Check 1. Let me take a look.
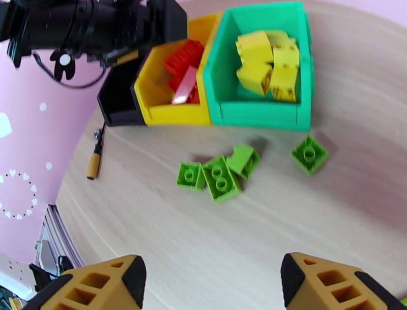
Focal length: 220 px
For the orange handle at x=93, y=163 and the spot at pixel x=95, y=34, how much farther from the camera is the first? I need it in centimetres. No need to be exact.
About 25 centimeters further away.

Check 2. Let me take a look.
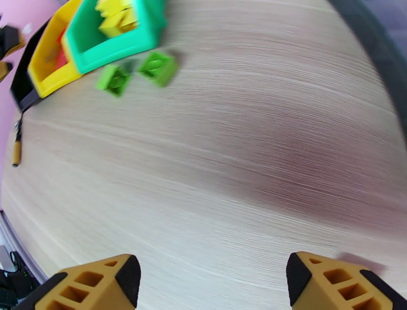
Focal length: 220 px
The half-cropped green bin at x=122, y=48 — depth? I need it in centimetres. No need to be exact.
Close to 20 centimeters.

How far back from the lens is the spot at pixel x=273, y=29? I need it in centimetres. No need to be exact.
It's 19 centimeters away.

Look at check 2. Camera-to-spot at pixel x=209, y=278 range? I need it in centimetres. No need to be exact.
It's roughly 18 centimeters from the lens.

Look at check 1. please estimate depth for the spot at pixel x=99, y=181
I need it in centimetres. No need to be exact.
Its depth is about 39 centimeters.

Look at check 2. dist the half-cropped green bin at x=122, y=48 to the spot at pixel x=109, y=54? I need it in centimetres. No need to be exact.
Somewhere around 2 centimeters.

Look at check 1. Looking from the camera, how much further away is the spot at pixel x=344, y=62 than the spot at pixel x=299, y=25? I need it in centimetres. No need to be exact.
About 4 centimeters.

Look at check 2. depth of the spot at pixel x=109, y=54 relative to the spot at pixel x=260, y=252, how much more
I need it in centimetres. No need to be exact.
4 centimeters farther.

